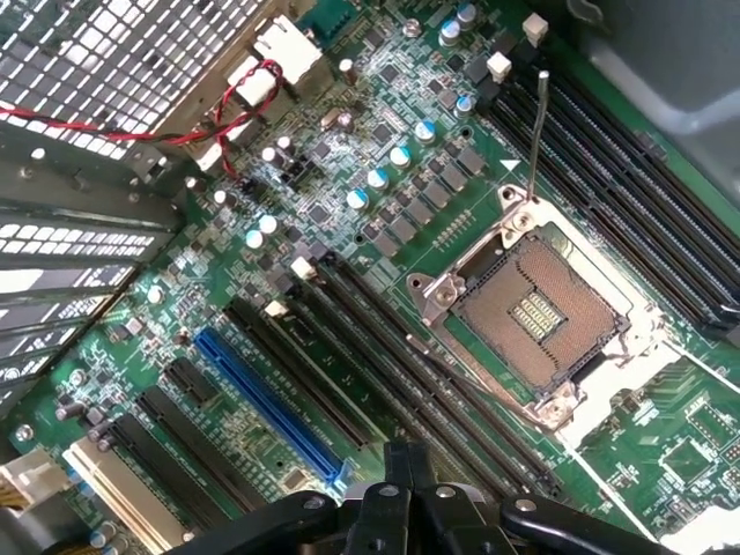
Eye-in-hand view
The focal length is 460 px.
| empty processor socket position in the image | x=538, y=313 |
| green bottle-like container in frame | no |
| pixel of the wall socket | not in frame |
